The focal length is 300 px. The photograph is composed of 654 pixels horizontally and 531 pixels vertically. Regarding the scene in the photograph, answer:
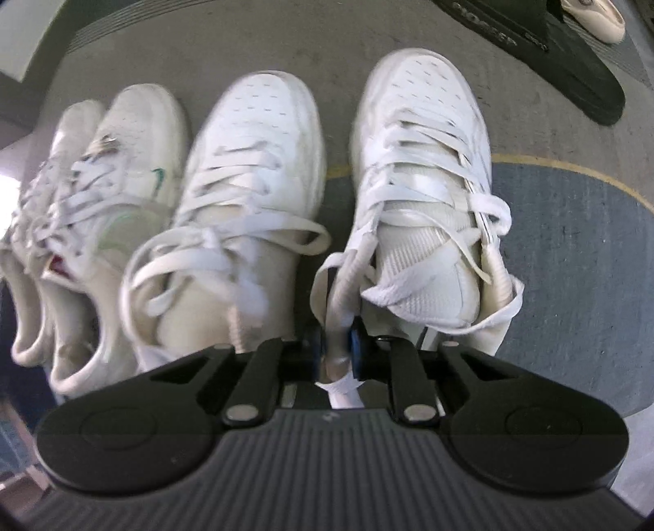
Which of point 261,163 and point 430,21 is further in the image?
point 430,21

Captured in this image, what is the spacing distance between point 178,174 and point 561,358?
41.4 centimetres

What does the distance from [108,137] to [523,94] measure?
0.41 m

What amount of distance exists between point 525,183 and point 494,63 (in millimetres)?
143

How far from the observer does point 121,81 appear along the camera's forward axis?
10.75 inches

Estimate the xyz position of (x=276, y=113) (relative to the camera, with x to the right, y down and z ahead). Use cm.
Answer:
(-3.9, -9.9, 19.6)

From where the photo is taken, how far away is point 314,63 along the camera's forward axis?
10.26 inches

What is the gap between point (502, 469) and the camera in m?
0.04

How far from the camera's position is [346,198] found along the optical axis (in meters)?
0.25

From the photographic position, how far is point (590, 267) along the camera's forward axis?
0.24m

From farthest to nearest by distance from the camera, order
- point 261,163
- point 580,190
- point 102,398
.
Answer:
point 580,190 → point 261,163 → point 102,398

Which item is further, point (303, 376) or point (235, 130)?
point (235, 130)

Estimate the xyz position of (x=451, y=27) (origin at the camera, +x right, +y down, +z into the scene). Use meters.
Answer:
(0.137, -0.260, 0.255)

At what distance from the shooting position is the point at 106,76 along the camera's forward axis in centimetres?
27.5

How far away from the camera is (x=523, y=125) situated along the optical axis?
9.82 inches

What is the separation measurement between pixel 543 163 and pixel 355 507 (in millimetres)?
329

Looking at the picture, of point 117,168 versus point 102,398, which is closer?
point 102,398

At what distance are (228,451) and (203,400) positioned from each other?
20 mm

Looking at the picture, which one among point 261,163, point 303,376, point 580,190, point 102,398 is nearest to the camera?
point 102,398

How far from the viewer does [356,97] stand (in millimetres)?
257

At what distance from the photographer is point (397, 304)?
0.12 m

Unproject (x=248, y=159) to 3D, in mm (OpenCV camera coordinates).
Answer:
(-53, -60, 179)

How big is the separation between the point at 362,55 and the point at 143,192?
242mm
